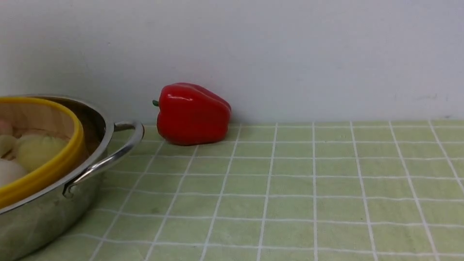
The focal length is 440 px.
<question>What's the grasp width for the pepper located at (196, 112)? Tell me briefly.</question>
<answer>Around 7.7 cm across.</answer>
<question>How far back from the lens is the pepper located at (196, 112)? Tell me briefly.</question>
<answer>Close to 45.5 cm.</answer>
